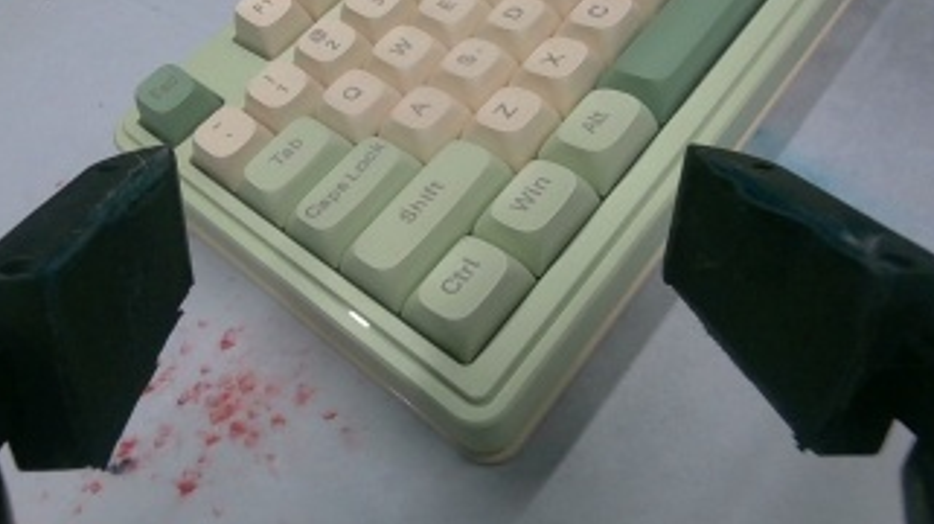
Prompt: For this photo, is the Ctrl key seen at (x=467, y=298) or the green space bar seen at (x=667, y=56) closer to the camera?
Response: It's the Ctrl key.

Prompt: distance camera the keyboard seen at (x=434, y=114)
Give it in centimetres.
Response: About 15.0 centimetres.

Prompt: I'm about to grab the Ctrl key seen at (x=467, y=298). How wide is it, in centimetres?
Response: Around 2.2 centimetres, I'd say.

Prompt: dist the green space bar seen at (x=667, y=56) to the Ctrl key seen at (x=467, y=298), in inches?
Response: That's roughly 2.9 inches.

